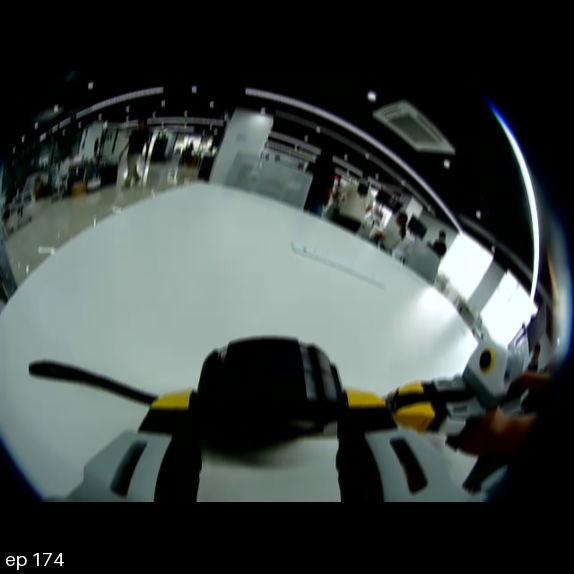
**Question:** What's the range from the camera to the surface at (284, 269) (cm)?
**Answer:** It's roughly 33.9 cm from the lens.

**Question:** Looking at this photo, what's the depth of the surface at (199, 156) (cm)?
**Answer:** Close to 419.3 cm.

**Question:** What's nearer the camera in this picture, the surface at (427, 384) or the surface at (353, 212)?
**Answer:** The surface at (427, 384) is in front.

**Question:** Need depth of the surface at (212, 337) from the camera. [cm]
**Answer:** Approximately 18.0 cm.

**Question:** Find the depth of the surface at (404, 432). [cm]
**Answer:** I'd say 5.0 cm.

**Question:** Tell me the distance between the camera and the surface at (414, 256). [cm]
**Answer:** That's 120.3 cm.

